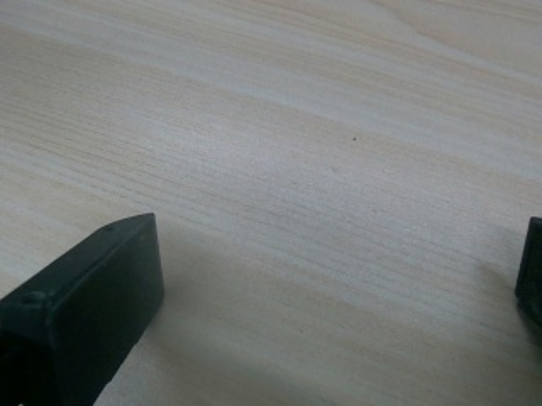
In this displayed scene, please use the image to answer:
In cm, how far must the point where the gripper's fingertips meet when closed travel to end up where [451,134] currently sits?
5.4

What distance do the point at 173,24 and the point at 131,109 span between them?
46 mm

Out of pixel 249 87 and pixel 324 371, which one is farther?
pixel 249 87

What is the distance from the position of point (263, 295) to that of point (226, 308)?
0.42 inches

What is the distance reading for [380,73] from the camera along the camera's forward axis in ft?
0.45

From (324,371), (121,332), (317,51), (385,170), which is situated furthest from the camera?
(317,51)

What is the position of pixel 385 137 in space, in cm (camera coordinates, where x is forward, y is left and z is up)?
(12.3, -3.9, 2.2)

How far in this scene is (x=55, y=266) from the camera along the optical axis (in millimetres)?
65

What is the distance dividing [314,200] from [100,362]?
0.07m

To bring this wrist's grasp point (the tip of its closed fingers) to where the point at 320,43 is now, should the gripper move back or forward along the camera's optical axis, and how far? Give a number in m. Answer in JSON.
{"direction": "forward", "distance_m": 0.035}

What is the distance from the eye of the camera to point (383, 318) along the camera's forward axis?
97 mm

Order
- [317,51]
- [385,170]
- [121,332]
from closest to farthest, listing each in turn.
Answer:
1. [121,332]
2. [385,170]
3. [317,51]

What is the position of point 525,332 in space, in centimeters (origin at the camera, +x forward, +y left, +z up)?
(9.3, -6.9, -3.5)

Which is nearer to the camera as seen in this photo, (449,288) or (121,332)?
(121,332)

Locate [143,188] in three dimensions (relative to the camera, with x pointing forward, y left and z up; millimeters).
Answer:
(121, 40, 5)

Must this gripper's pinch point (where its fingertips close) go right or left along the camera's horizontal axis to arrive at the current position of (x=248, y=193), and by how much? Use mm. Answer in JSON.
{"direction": "left", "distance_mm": 26}

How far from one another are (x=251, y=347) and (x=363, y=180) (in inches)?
2.38

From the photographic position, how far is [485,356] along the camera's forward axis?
9.1cm

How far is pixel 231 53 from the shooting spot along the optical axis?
0.15m

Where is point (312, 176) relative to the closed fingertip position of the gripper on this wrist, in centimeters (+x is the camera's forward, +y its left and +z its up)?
(0.8, 0.5, 1.5)

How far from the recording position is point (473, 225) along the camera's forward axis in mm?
107

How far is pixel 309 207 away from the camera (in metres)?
0.11

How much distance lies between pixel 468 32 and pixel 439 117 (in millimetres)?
49

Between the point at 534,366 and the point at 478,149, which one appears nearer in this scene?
the point at 534,366

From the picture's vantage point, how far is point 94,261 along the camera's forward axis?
6.6cm

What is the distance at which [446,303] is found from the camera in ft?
0.32
